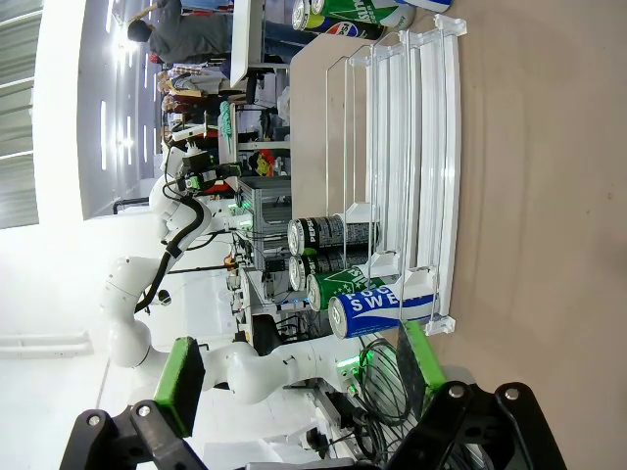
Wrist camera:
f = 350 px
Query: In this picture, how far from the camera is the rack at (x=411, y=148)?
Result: 45.4 centimeters
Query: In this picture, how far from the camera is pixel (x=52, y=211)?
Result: 336.4 centimeters
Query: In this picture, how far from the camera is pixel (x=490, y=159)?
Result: 33.7 centimeters
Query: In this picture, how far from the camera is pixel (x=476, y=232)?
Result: 37.1 centimeters
